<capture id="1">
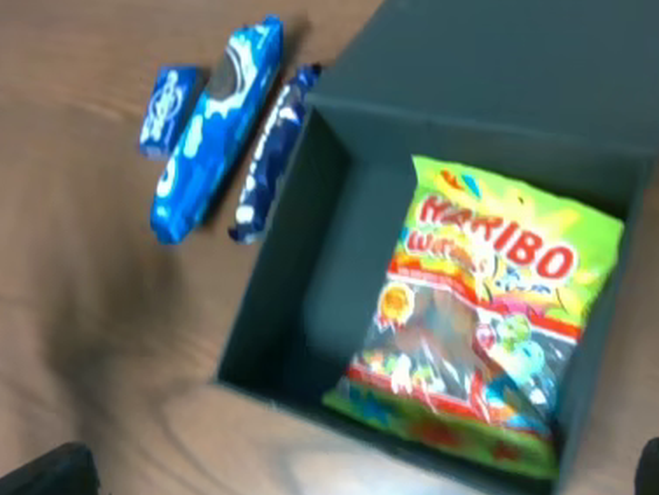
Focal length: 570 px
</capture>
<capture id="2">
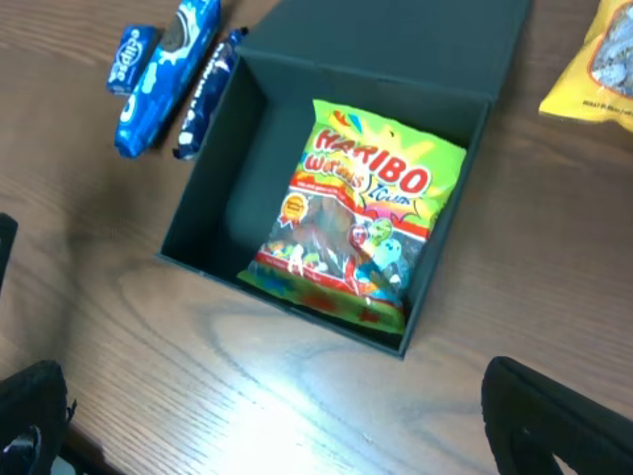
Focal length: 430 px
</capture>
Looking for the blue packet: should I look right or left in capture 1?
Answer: Left
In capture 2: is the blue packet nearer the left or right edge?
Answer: Left
